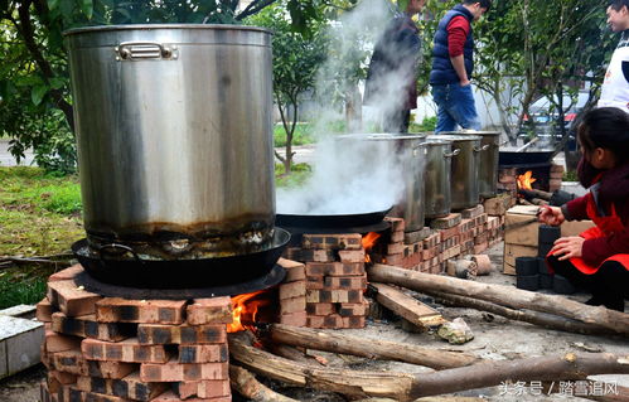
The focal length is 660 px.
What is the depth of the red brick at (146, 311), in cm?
289.1
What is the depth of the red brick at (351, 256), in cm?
437.5
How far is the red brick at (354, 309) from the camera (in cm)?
444.9
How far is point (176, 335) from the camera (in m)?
2.893
